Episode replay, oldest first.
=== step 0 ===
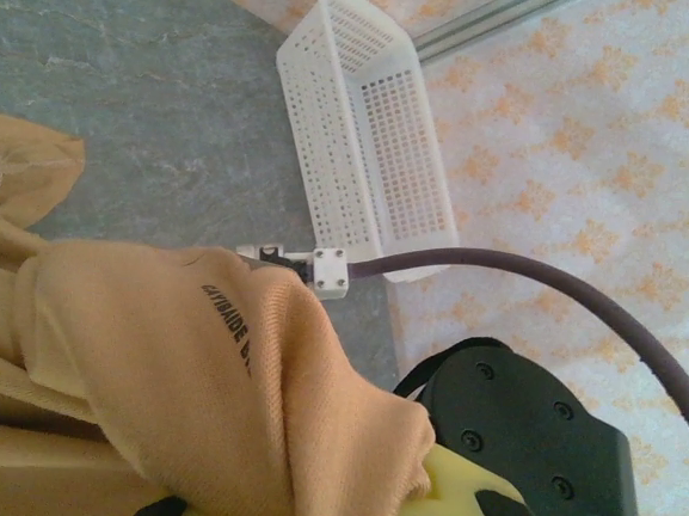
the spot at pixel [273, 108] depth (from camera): 565 millimetres.
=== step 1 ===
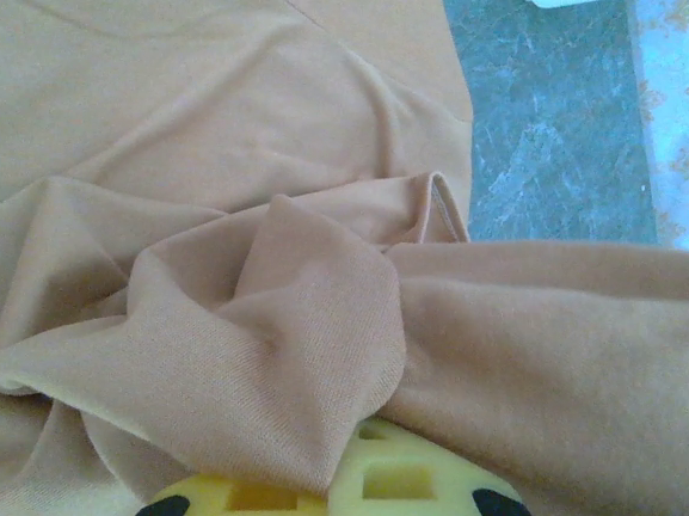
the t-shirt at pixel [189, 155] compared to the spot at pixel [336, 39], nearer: The t-shirt at pixel [189, 155].
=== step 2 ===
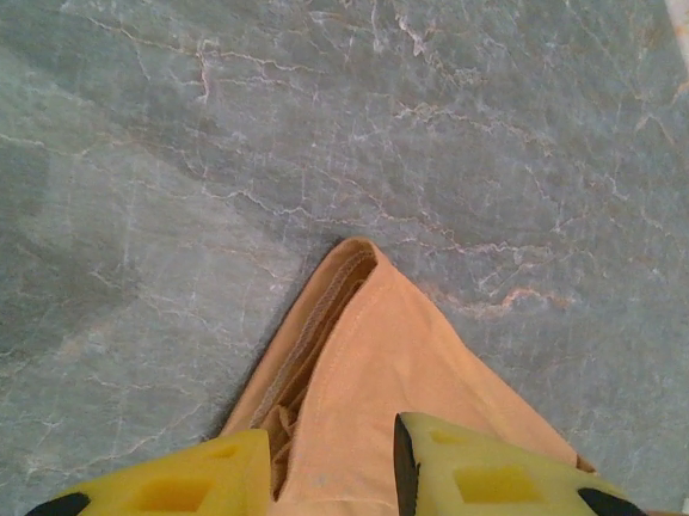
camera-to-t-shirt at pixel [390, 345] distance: 231 millimetres.
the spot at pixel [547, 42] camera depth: 289 millimetres.
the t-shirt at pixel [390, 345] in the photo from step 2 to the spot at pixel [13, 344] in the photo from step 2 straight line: 156 millimetres.
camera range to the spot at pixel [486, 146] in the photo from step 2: 268 millimetres.
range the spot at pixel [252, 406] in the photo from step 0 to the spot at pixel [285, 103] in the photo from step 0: 555 millimetres.
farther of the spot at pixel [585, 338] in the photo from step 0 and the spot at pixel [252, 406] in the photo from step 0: The spot at pixel [585, 338] in the photo from step 0.
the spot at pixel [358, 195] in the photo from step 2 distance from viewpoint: 217 millimetres.
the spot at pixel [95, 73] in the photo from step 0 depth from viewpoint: 373 millimetres.
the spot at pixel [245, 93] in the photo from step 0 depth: 527 millimetres.
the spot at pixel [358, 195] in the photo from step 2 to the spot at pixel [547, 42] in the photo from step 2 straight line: 171 millimetres.
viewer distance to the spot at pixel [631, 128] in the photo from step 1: 436 millimetres.
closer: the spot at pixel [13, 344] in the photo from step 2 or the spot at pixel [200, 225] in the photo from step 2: The spot at pixel [13, 344] in the photo from step 2.
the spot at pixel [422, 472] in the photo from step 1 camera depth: 68 millimetres.
